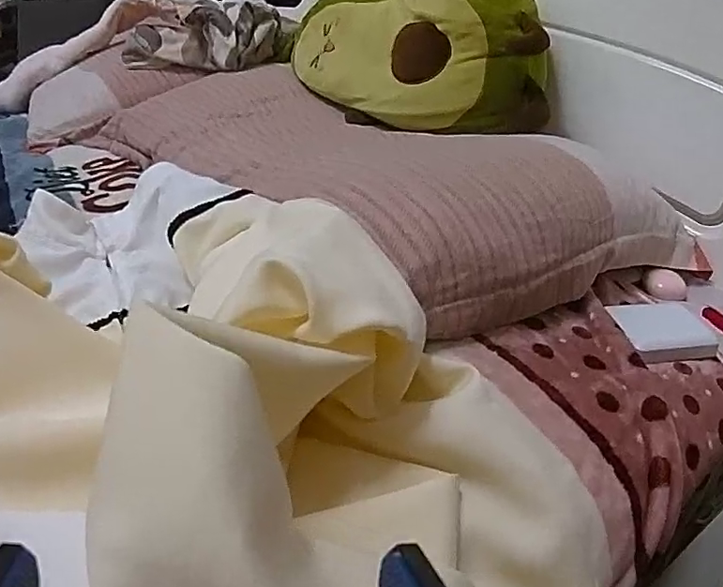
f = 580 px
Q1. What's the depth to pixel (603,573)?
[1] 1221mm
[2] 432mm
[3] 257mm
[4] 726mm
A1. [3]

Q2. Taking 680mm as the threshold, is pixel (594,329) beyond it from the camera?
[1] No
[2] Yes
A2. [1]

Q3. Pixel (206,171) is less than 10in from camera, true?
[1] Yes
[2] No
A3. [2]

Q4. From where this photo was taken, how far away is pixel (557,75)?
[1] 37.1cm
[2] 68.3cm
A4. [2]

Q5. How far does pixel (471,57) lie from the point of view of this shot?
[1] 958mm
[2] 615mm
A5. [2]

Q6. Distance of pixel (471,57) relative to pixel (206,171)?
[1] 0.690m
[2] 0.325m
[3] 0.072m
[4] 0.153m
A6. [2]

